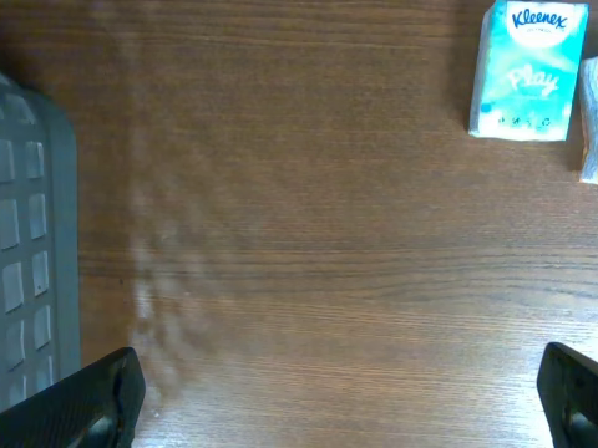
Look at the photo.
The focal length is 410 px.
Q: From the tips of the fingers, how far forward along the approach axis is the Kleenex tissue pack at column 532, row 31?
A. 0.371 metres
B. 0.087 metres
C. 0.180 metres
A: C
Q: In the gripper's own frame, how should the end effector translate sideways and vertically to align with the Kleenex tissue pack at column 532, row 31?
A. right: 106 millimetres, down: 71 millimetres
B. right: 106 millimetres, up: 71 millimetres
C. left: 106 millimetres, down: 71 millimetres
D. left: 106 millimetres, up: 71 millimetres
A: B
